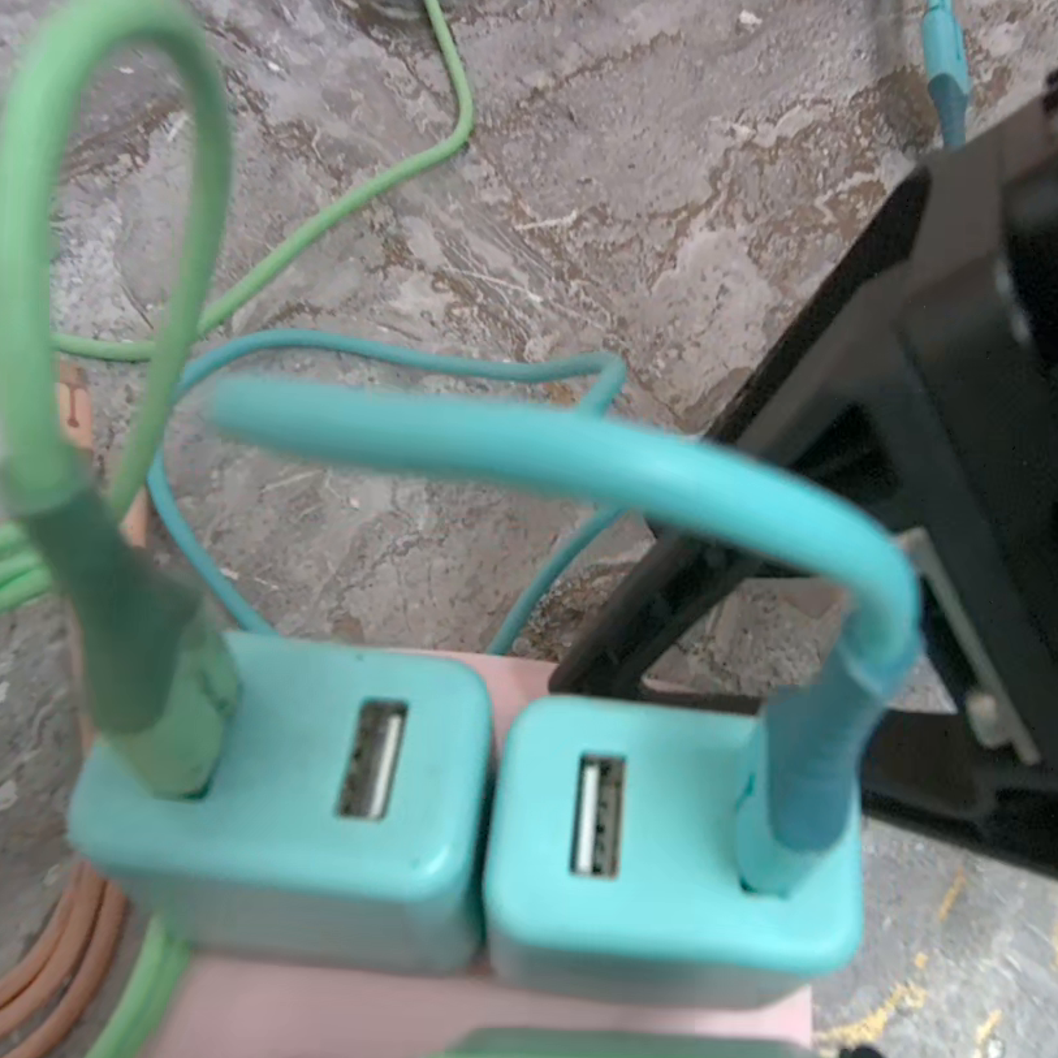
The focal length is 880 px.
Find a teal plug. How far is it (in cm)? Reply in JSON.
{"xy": [319, 859], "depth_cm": 8.7}
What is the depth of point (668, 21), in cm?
26.1
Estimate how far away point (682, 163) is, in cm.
24.0
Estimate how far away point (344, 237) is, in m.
0.218
